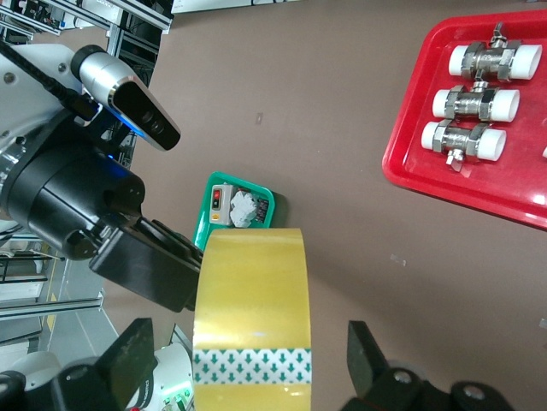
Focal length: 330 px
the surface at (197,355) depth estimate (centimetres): 16.3
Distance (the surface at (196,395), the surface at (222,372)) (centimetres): 1.9
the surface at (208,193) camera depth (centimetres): 91.3
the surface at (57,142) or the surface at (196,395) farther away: surface at (57,142)
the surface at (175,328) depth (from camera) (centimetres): 99.8
